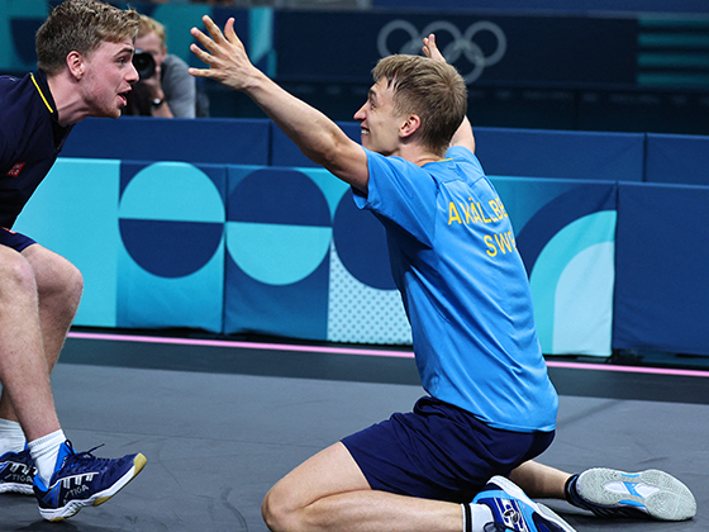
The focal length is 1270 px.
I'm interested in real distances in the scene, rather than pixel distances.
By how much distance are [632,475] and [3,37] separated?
15681 mm

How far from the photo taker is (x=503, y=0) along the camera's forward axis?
18.7m

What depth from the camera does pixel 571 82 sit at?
56.1 feet

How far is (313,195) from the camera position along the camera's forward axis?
7.31m

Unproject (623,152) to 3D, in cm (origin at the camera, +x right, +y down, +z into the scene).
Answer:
(204, -86, 967)

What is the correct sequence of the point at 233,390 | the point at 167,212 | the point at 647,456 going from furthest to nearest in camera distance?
1. the point at 167,212
2. the point at 233,390
3. the point at 647,456

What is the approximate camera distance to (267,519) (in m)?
4.02

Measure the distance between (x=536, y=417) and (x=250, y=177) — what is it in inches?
147

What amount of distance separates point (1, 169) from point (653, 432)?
3.10 meters

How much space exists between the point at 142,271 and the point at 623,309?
109 inches

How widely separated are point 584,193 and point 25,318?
3996mm

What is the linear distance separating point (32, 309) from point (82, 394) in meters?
2.09

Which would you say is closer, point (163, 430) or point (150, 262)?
point (163, 430)

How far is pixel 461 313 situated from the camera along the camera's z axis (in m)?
3.90

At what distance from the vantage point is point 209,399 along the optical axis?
234 inches

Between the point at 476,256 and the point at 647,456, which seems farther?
the point at 647,456

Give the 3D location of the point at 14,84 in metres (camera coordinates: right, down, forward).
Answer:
(-1.12, -0.60, 4.11)

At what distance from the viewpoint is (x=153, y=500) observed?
442 cm

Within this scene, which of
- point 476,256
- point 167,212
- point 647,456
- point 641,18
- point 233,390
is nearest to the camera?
point 476,256

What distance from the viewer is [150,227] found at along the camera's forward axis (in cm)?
744

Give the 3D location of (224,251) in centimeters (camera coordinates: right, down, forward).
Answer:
(-76, -9, 738)

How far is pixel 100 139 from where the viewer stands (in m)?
9.84

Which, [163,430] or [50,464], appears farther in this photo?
[163,430]
